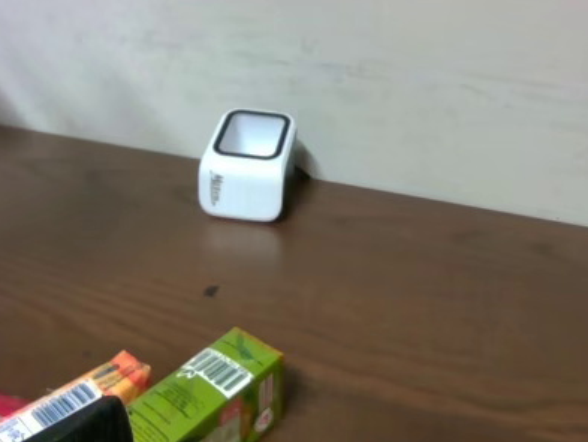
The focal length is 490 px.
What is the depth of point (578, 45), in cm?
47.8
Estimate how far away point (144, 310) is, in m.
0.37
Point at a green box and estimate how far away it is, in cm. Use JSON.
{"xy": [205, 414], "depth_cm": 22.1}
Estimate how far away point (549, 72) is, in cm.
49.6
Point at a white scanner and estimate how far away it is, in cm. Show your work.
Location: (247, 158)
Opposite edges: (200, 159), (292, 169)
Size in the image = sqrt((292 - 200)^2 + (169 - 159)^2) = 93 px
Actual size: about 9.0 cm
Distance from the camera = focal length * actual size / size in the image = 490 * 9.0 / 93 = 47.4 cm
